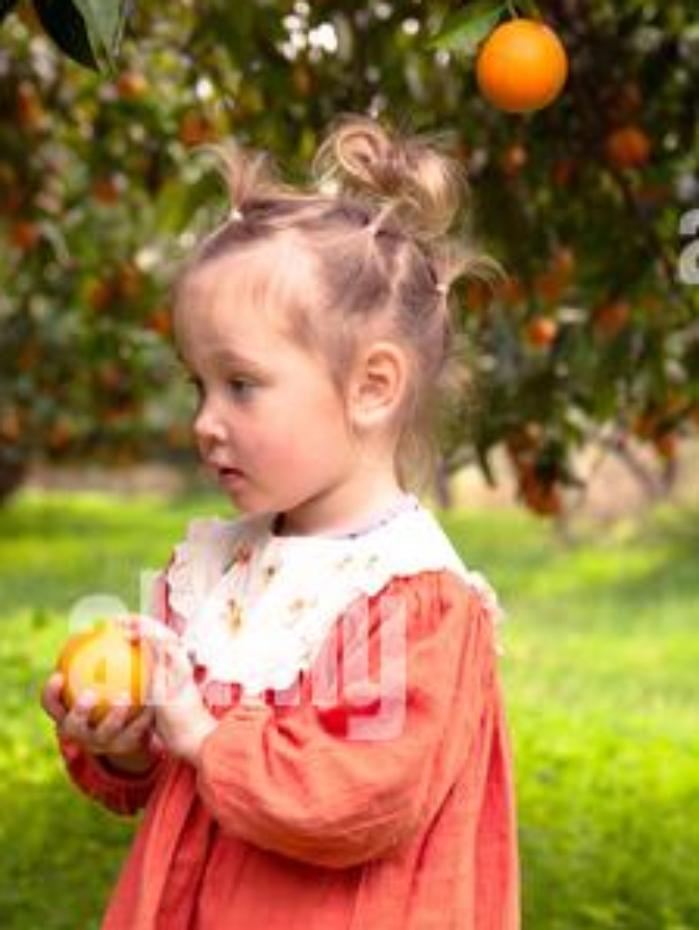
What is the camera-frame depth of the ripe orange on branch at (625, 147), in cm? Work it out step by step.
Edge pixels: (605, 147), (650, 147)
True size parallel to the image plane ≈ 9.8 cm
Apparent size = 650 - 605 = 45 px
Focal length ≈ 2220 px
Distance from the camera = focal length × true size / apparent size = 2220 × 9.8 / 45 = 483.5 cm
